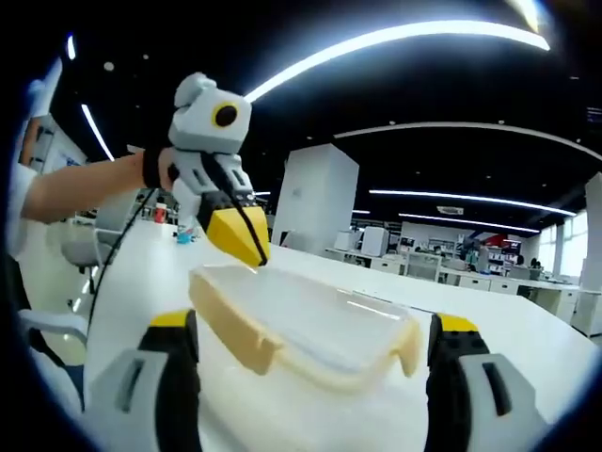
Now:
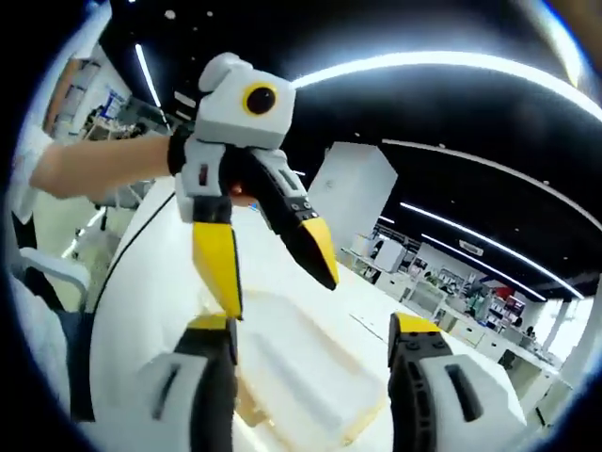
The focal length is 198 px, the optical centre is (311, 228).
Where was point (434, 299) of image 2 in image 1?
[431, 267]
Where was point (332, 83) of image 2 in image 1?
[272, 95]
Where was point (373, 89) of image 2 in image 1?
[313, 90]
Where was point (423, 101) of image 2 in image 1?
[362, 86]
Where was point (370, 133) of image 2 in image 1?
[320, 133]
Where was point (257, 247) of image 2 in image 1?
hidden
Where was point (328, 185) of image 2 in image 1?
[295, 195]
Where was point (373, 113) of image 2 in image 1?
[319, 112]
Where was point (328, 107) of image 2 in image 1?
[275, 120]
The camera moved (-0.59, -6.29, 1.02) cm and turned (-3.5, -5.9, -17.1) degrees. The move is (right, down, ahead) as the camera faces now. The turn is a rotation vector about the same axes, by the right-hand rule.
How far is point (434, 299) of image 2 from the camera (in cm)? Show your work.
Same point in image 1: (431, 267)
Lens distortion: too large to triangulate
Depth ≈ 191.1 cm
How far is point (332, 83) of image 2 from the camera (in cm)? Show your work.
Same point in image 1: (272, 95)
Lens distortion: too large to triangulate
Depth ≈ 216.9 cm
